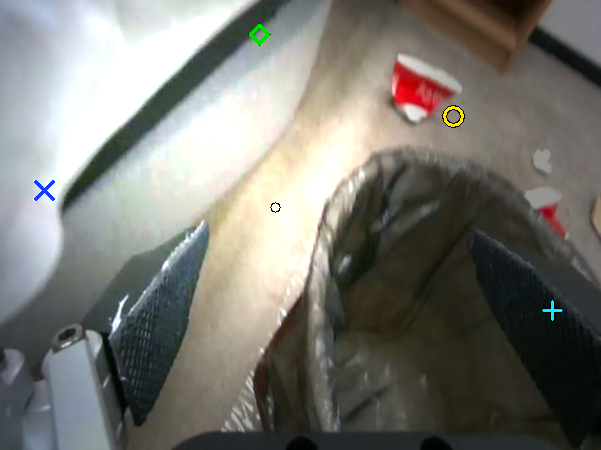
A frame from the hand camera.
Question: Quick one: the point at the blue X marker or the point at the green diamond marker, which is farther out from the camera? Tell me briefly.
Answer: I'd go with the point at the green diamond marker.

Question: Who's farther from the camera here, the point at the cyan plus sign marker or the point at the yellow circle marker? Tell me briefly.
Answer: Looks like the point at the yellow circle marker.

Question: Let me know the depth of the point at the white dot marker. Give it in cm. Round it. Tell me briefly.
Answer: I'd say 50 centimeters.

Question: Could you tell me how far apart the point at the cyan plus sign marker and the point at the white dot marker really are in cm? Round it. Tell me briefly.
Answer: Around 43 centimeters.

